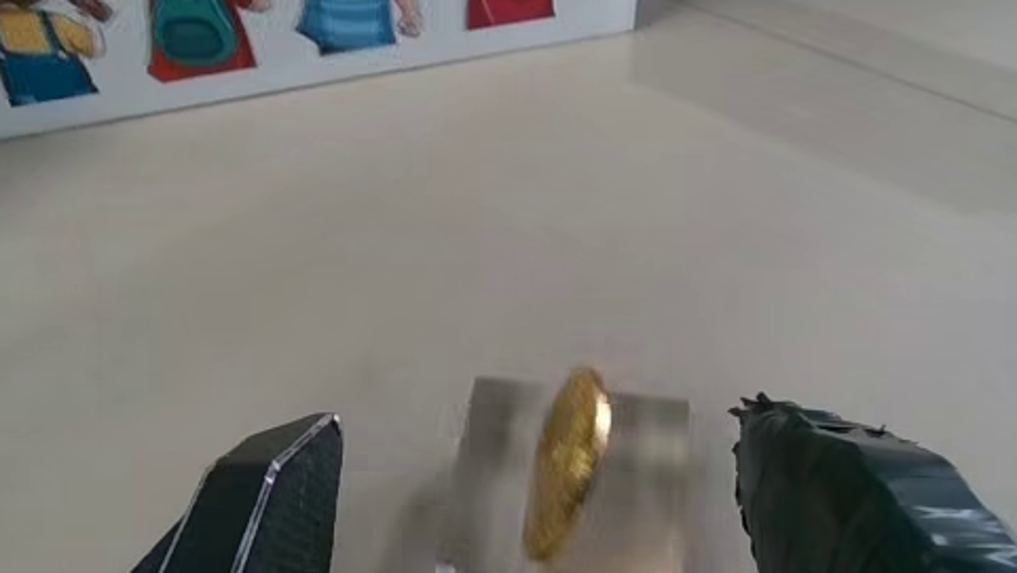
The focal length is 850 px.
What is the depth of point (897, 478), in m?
0.07
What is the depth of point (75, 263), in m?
0.16
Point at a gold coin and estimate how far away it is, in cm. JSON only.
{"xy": [576, 438], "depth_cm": 9.5}
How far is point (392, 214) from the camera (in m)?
0.16
